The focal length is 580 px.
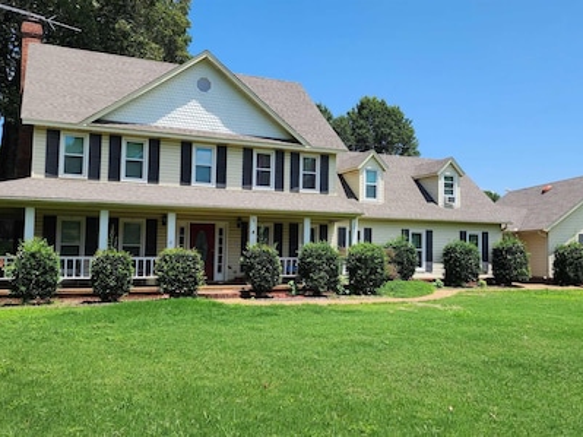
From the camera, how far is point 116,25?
30.8m

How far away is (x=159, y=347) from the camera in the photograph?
30.7 feet

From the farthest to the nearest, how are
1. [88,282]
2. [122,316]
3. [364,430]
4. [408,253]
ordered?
[408,253] > [88,282] > [122,316] > [364,430]

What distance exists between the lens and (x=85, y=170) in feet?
62.7

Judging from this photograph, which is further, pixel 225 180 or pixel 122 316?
pixel 225 180

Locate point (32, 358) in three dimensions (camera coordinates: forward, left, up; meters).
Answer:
(8.52, 3.59, -1.96)

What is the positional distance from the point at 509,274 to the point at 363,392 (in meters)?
18.4

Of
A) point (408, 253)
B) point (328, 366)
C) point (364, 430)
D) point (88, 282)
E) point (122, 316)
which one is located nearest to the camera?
point (364, 430)

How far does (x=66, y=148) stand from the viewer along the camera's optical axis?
19.0m

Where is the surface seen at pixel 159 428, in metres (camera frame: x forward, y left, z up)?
(5.48, 1.20, -1.93)

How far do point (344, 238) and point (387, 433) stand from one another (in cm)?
1941

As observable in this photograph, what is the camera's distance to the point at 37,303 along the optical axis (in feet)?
51.8

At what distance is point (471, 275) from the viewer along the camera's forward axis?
881 inches

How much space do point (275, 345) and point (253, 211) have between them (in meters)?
9.78

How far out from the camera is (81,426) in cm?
560

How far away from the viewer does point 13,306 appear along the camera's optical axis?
1531cm

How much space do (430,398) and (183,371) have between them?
3.21 metres

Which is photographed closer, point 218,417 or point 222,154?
point 218,417

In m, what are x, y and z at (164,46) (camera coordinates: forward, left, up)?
(35.23, 7.45, 10.20)

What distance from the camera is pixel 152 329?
11.1 meters

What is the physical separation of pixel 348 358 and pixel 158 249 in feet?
43.6

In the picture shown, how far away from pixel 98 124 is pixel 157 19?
16.0 meters
